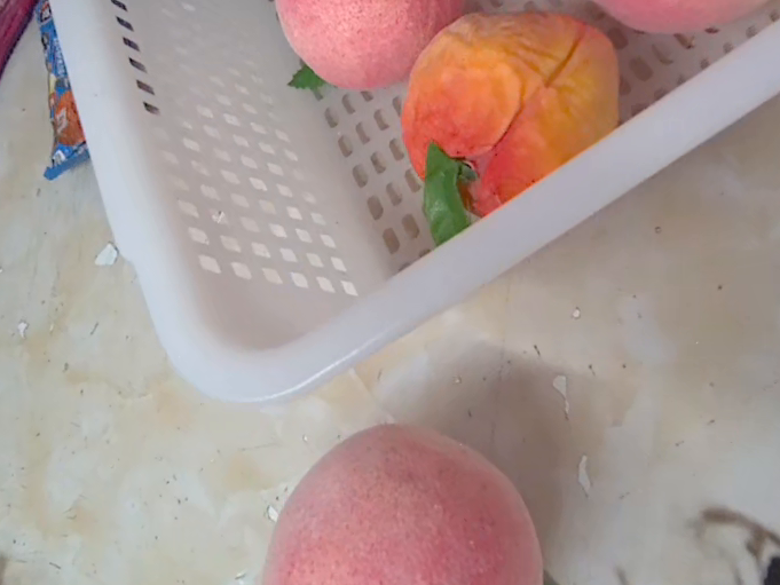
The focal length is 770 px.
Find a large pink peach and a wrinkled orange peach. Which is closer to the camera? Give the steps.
Large pink peach: at (402, 576), depth: about 19.6 cm
Wrinkled orange peach: at (517, 79), depth: about 23.9 cm
Comparison: 19.6 < 23.9
Answer: large pink peach
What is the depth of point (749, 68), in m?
0.18
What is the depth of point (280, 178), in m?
0.31
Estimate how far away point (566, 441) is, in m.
0.27
